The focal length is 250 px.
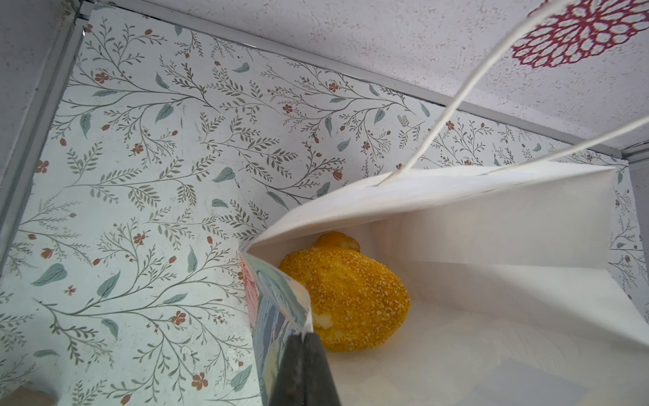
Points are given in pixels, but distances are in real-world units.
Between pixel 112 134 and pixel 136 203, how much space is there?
0.310 feet

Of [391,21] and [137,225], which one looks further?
[391,21]

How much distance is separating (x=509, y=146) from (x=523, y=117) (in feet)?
0.350

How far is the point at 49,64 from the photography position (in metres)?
0.324

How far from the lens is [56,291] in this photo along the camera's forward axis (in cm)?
25.6

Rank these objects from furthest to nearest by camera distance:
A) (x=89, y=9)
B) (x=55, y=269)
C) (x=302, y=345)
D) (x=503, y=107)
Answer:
(x=503, y=107)
(x=89, y=9)
(x=55, y=269)
(x=302, y=345)

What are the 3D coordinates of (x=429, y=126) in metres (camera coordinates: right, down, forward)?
(0.194, -0.134, 0.481)

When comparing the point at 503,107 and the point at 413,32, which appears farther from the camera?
the point at 503,107

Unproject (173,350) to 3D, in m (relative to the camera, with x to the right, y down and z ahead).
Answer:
(-0.185, 0.170, 0.284)

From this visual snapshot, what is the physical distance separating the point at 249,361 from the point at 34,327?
0.243 metres

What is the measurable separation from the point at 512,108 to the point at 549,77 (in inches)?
3.12

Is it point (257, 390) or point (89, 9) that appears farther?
point (89, 9)

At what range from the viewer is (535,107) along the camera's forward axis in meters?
0.575

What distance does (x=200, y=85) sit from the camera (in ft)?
1.164

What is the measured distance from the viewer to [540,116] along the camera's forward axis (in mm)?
593

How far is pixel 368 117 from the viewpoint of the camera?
0.439 m

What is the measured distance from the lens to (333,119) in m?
0.416

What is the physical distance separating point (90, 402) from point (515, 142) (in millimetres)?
786

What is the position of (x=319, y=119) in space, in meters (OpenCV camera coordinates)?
(-0.010, -0.128, 0.408)

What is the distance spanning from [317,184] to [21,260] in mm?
371

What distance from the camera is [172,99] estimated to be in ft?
1.109

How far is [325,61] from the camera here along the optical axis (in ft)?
1.430

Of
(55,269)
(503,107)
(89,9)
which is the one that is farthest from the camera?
(503,107)
